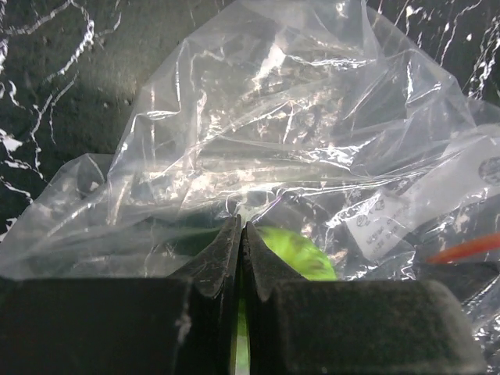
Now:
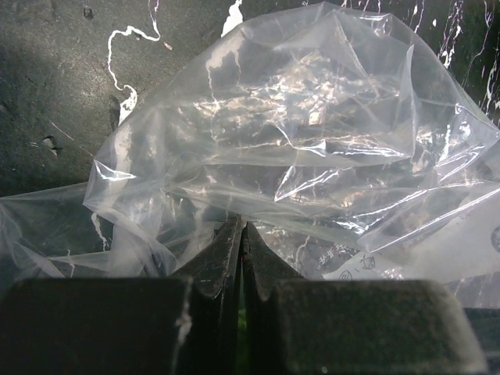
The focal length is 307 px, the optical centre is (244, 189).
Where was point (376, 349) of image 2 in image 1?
on the gripper
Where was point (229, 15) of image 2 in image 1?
[275, 40]
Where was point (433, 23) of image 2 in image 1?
[468, 37]
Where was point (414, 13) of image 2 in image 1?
[445, 30]
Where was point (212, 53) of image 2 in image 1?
[261, 67]
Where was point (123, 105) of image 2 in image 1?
[197, 103]
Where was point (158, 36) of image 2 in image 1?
[223, 56]
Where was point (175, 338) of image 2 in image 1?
on the gripper
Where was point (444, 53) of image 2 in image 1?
[483, 64]
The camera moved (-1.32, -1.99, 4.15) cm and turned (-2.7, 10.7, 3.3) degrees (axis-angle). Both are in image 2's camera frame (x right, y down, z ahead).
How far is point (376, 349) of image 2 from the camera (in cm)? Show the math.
Match in image 1: it moves with the camera, so can't triangulate
Estimated depth ≈ 2.9 cm
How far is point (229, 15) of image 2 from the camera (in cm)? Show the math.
Match in image 1: (275, 40)
Lens distortion: small
Corrected for the turn = (275, 40) rotated by (2.7, -10.7, -3.3) degrees = (208, 22)
Parallax in x = 208 − 229 = -21 px
Pixels from centre = 208 − 244 = -36 px
Depth = (focal length × move right − pixels from centre × move ahead) ÷ parallax = (307 × (-1.32) − (-36) × 4.15) ÷ (-21) = (-405.24 − (-149.4)) ÷ (-21) = -255.84 ÷ (-21) = 12.2 cm
